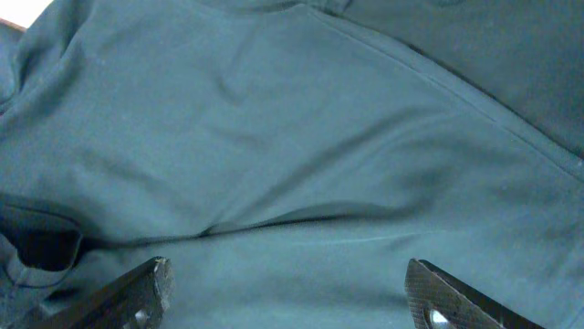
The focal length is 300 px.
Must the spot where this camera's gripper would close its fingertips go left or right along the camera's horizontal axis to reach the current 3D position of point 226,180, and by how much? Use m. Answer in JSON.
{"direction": "left", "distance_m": 0.056}

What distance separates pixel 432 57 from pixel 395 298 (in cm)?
21.5

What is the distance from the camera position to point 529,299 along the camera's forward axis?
0.257 metres

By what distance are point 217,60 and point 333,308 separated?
0.247 meters

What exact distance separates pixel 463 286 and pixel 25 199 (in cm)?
36.4

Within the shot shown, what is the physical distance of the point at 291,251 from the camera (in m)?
0.270

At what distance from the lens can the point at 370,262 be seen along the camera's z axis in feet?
0.873

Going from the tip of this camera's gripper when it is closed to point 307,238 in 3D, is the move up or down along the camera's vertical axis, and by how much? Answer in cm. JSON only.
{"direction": "down", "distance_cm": 3.2}

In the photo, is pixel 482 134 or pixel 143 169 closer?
pixel 482 134

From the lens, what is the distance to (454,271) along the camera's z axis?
262 millimetres

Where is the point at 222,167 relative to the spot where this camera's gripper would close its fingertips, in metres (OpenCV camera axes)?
(-0.060, -0.031, 0.173)

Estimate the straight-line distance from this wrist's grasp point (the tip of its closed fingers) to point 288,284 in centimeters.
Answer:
19.4

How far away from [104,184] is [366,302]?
26.7cm

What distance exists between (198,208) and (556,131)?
0.316m

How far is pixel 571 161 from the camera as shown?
0.248m

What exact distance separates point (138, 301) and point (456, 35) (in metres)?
0.284

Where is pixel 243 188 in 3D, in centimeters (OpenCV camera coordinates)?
(-4.2, 2.3, 26.8)

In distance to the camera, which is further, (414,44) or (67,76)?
(67,76)

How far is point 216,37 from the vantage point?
10.16 inches

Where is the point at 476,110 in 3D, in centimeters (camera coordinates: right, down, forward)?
(15.9, -4.5, 24.9)

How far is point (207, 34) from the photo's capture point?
0.258 metres

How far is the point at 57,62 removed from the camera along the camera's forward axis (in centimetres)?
26.9

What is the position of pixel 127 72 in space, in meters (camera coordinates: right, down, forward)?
(-0.147, -0.082, 0.266)

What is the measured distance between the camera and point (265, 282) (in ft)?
0.899
